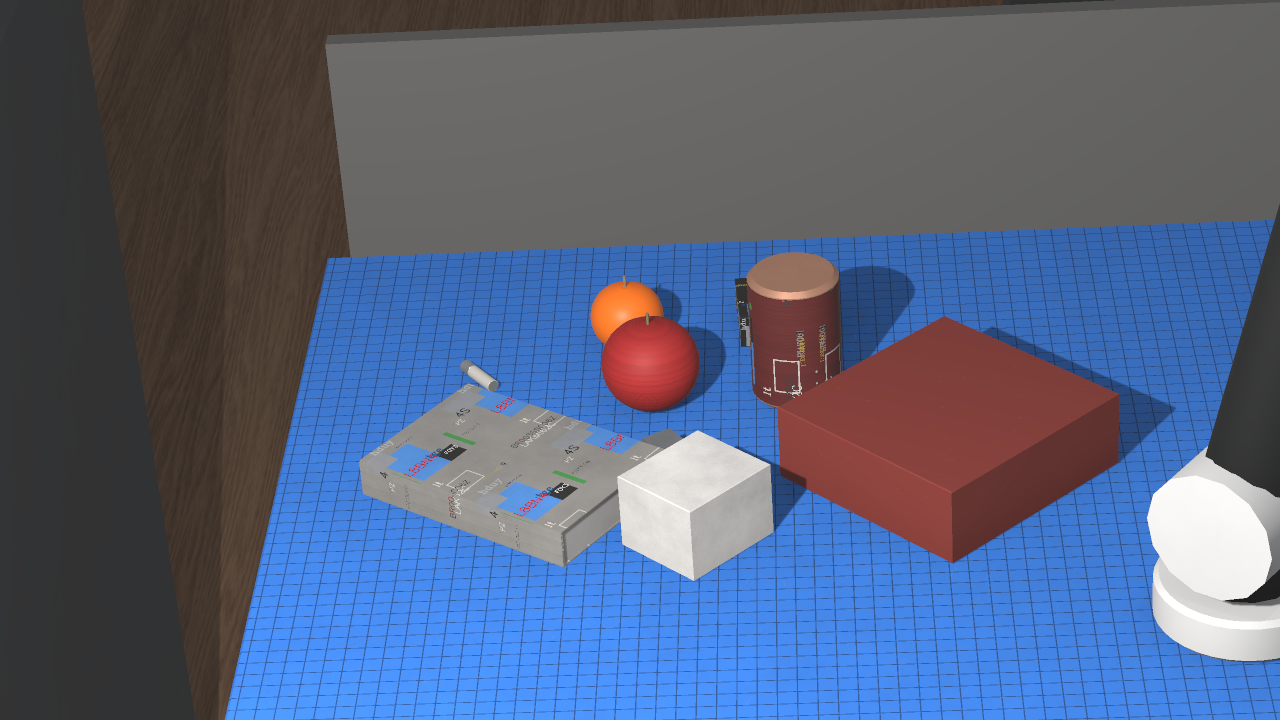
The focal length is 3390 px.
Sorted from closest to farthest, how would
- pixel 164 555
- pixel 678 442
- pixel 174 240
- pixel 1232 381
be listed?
pixel 1232 381
pixel 678 442
pixel 164 555
pixel 174 240

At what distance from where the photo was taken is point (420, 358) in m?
2.85

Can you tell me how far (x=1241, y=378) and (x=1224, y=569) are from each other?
0.15m

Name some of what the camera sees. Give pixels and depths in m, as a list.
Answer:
- can (793,325): 2.691 m

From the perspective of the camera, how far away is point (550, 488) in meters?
2.60

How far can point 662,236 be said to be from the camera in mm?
3209

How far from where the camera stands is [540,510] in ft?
8.45

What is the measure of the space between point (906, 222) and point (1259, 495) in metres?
0.90

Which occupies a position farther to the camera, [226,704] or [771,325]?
[226,704]

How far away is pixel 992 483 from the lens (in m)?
2.53

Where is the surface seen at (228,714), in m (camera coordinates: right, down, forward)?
(-0.295, 0.254, 2.426)

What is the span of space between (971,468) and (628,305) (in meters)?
0.40

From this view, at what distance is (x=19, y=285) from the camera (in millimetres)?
2640

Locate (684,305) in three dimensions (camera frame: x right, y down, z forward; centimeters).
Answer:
(3.8, -4.7, 289.7)

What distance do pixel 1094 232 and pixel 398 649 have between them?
2.677 ft

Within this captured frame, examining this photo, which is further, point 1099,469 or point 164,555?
point 164,555

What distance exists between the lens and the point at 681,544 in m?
2.53

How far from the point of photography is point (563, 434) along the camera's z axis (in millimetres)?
2668
